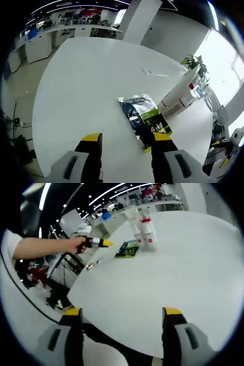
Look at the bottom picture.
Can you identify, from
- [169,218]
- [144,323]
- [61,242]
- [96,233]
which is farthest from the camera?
[96,233]

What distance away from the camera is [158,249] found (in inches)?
11.64

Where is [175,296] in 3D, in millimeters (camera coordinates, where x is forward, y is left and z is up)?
(163, -135, -57)

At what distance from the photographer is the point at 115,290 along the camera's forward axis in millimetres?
265

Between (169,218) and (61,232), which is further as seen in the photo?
(61,232)

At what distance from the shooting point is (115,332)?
0.172m

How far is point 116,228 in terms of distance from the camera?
252.6 centimetres

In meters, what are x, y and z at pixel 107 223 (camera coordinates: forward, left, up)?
(2.436, 0.567, 1.816)

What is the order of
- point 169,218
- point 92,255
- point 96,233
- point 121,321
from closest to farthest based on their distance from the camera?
point 121,321, point 169,218, point 92,255, point 96,233

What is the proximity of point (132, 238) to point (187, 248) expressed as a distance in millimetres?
318

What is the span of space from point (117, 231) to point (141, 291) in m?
0.678

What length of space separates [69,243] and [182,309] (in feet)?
1.447

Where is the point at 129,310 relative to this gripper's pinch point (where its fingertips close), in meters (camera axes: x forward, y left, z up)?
(0.072, -0.008, -0.045)

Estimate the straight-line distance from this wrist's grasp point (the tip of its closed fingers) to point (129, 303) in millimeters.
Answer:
91

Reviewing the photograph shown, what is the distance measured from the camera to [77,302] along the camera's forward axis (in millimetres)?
313

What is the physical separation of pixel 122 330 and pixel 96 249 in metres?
2.940

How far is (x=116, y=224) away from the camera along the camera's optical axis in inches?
93.18

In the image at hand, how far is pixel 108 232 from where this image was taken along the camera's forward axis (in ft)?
9.082

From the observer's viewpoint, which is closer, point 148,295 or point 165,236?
point 148,295

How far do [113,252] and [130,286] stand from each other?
0.864 ft

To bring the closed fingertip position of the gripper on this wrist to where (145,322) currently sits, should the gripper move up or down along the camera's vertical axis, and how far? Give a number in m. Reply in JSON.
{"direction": "down", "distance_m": 0.062}

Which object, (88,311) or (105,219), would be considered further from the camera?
(105,219)

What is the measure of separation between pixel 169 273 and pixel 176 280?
31 mm

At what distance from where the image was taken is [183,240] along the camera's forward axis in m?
0.256

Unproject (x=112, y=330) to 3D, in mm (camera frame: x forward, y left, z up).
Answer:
(178, 28, -158)

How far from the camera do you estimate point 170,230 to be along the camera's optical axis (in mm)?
341

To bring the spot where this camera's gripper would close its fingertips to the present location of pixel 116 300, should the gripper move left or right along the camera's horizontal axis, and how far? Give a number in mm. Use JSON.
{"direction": "left", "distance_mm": 29}
